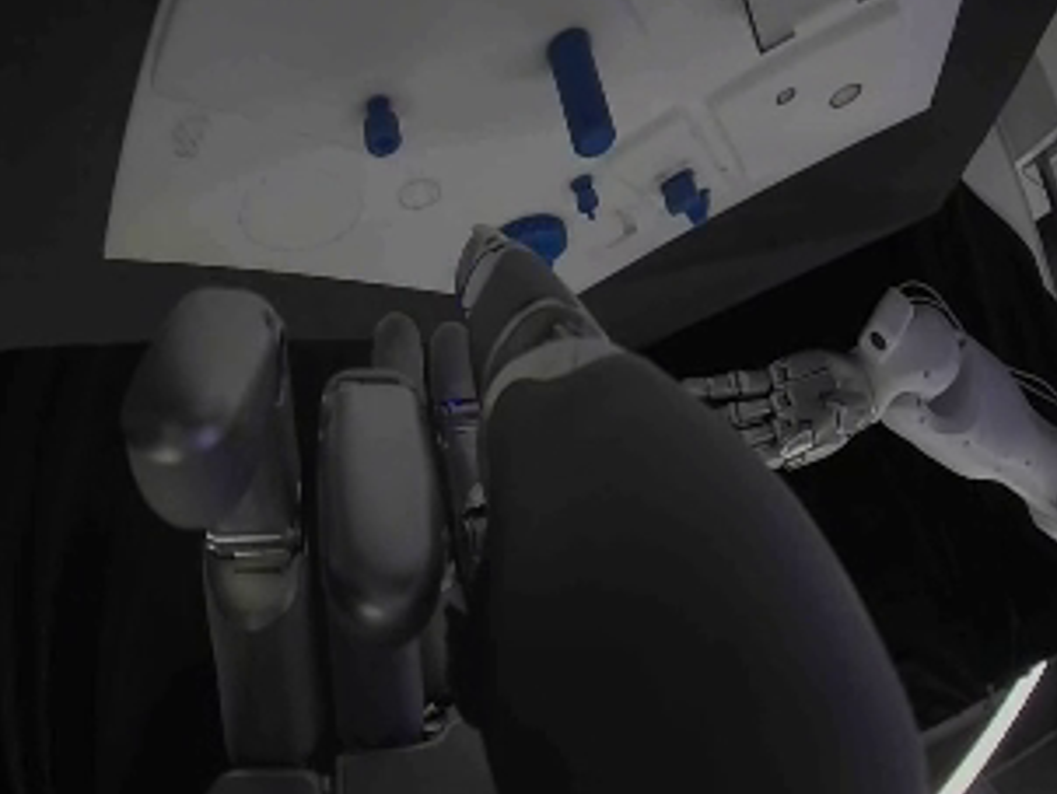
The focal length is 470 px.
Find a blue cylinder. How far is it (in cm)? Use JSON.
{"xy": [572, 54], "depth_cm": 14.8}
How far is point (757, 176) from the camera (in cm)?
33.1
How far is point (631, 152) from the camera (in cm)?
25.5
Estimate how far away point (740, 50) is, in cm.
19.7
